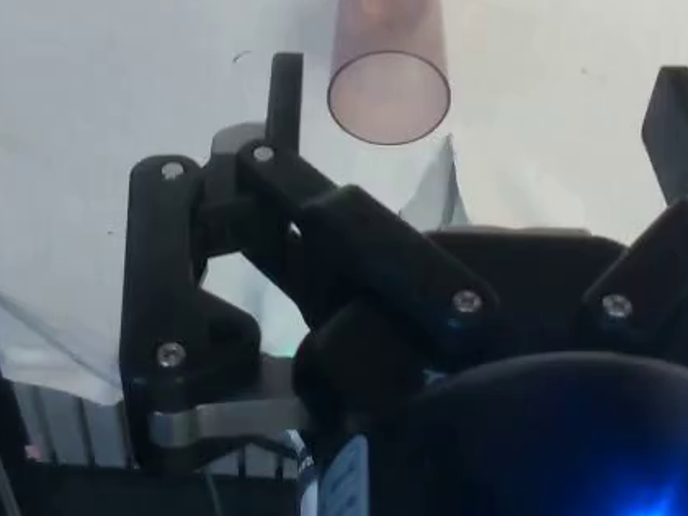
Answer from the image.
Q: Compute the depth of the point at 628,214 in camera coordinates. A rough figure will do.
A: Approx. 74 centimetres
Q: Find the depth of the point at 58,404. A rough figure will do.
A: Approx. 97 centimetres
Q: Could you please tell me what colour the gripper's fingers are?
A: The gripper's fingers are black.
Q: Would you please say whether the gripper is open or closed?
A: The gripper is open, with its fingers spread apart.
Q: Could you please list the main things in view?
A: A see-through cup, a pale surface and a robot gripper are in view.
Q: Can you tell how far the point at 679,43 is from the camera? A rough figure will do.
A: Approx. 62 centimetres
